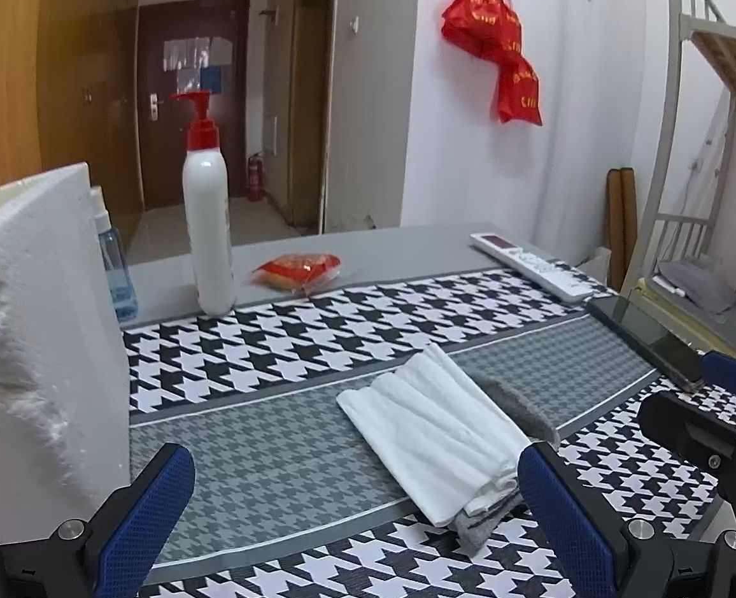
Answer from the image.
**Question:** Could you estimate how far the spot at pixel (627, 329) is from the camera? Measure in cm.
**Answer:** 34.9

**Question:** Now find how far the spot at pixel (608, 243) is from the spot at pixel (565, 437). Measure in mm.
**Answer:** 2281

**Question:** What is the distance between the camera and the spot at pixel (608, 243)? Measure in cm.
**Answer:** 203.9

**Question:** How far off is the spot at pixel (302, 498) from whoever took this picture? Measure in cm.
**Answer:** 18.6

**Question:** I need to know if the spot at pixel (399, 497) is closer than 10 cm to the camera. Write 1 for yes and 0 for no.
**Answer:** 0

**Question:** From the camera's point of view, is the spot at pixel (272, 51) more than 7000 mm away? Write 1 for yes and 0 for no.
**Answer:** 0

